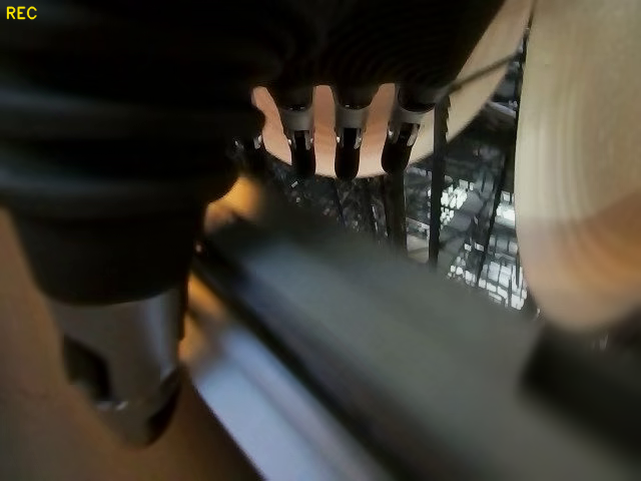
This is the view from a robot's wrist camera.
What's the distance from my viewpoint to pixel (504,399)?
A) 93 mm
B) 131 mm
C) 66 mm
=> A) 93 mm
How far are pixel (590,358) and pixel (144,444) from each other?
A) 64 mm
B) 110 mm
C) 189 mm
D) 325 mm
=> B) 110 mm
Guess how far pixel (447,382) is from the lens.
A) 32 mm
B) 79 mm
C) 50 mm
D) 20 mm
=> B) 79 mm
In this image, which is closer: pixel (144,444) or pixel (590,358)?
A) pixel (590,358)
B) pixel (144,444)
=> A) pixel (590,358)
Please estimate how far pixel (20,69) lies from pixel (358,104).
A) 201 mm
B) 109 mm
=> B) 109 mm
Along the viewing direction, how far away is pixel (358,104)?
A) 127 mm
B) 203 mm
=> A) 127 mm
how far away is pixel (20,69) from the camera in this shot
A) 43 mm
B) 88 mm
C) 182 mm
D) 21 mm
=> A) 43 mm
